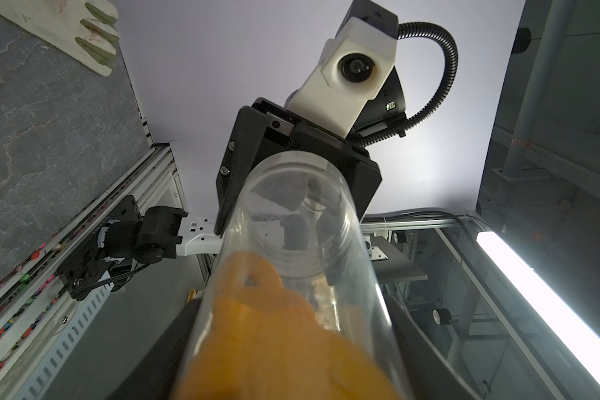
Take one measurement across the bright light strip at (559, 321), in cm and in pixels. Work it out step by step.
Actual span ≈ 5.7 cm
Opposite edges: (551, 329), (572, 310)
Span in pixels = √((572 − 551)² + (329 − 310)²) = 28 px
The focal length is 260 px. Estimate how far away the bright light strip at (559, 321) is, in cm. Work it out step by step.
Depth = focal length × actual span ÷ span in pixels = 260 × 5.7 ÷ 28 = 52.9 cm
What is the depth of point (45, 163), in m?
0.37
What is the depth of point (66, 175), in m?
0.41
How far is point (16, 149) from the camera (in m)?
0.34
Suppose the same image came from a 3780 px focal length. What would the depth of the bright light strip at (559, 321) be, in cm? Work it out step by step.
Depth = focal length × actual span ÷ span in pixels = 3780 × 5.7 ÷ 28 = 769.5 cm
